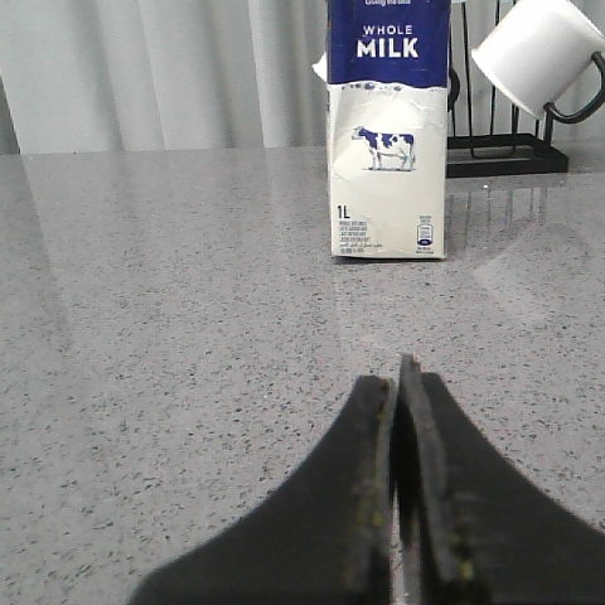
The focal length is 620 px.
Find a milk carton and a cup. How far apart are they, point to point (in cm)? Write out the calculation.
Milk carton: at (388, 44), depth ≈ 35.5 cm
Cup: at (546, 40), depth ≈ 53.2 cm
Gap in the image plane ≈ 15.0 cm
Depth gap = 53.2 − 35.5 = 17.7 cm
Distance = √(gap in the image plane² + depth gap²) = √(15.0² + 17.7²) = 23.2 cm
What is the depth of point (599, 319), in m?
0.33
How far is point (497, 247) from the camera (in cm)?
42.9
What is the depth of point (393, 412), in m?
0.11
